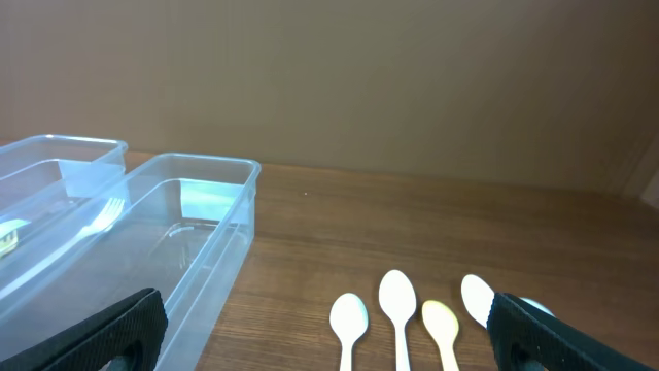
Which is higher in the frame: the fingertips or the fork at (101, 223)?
The fork at (101, 223).

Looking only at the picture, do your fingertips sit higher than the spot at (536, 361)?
Yes.

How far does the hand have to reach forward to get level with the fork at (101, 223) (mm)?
213 mm.

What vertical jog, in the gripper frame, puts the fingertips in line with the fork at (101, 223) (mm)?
103 mm down.

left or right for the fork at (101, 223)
Left.

